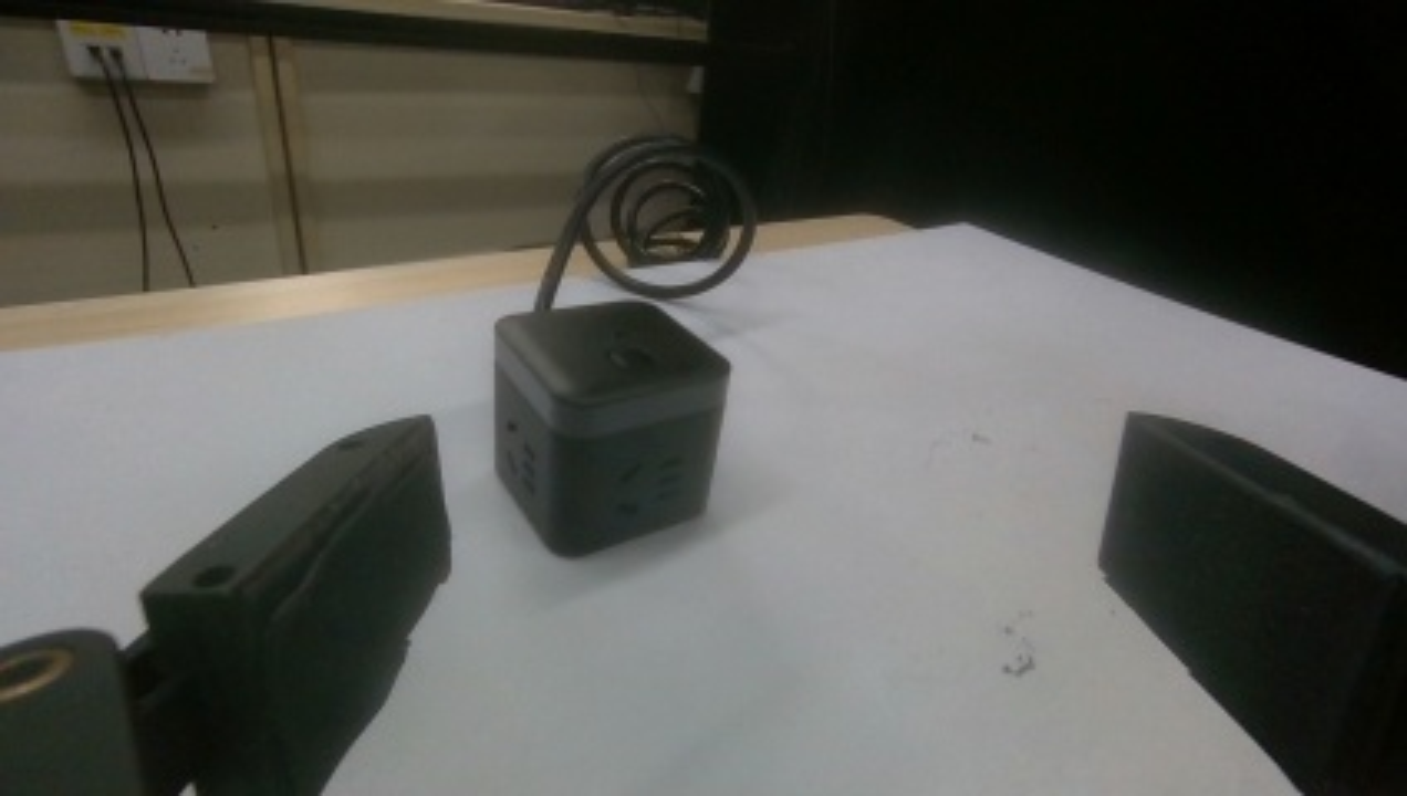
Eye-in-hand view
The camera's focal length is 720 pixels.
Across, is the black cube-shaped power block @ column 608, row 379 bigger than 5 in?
No.

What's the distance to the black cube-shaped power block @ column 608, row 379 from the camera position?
20.6 cm.

